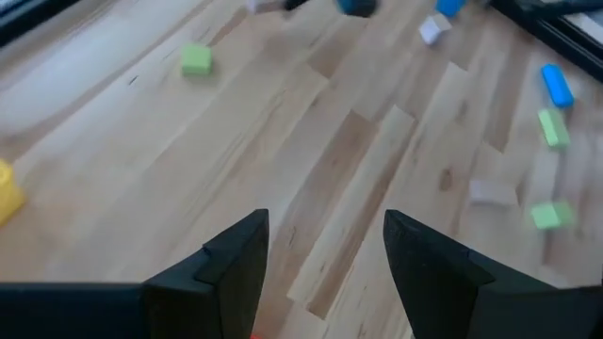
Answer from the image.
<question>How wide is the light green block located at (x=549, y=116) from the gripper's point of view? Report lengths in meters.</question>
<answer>0.039 m</answer>
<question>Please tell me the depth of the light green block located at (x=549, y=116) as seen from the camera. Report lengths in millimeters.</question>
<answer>479 mm</answer>
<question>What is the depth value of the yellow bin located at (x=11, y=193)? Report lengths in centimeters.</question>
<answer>22.9 cm</answer>
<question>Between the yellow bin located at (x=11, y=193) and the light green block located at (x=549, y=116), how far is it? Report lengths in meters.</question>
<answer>0.670 m</answer>
